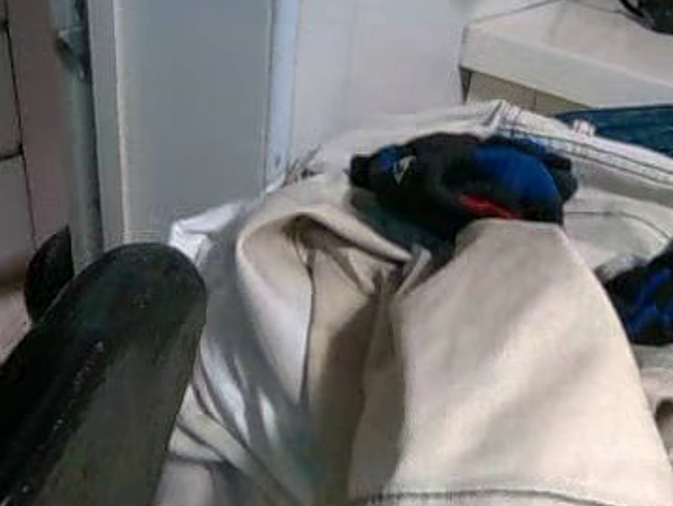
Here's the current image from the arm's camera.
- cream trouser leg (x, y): (508, 383)
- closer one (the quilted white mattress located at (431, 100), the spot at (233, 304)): Quilted white mattress not found.
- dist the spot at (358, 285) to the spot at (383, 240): 25mm.
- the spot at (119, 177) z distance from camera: 543mm.
